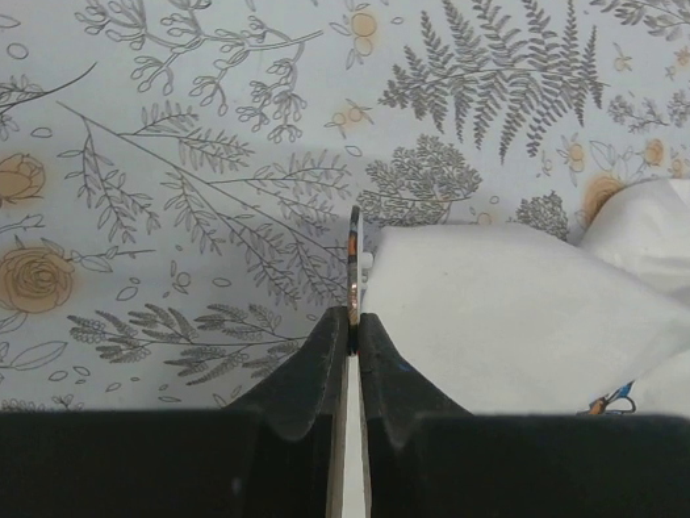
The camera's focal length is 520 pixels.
how far between the spot at <343, 362> and the spot at <45, 274>
A. 250 millimetres
B. 149 millimetres

B.

how far between the spot at <71, 250> and the spot at <500, 208>
A. 155 millimetres
B. 217 millimetres

B.

how far between the spot at <341, 262> and the spot at <485, 80>
A. 236 millimetres
B. 130 millimetres

B.

Say how much deeper the spot at <500, 208> sits than the spot at <45, 274>.
A. 24 millimetres
B. 46 millimetres
C. 87 millimetres
D. 13 millimetres

C.

depth of the spot at <341, 262>
A. 138 millimetres
B. 255 millimetres
C. 75 millimetres
D. 41 millimetres

B.

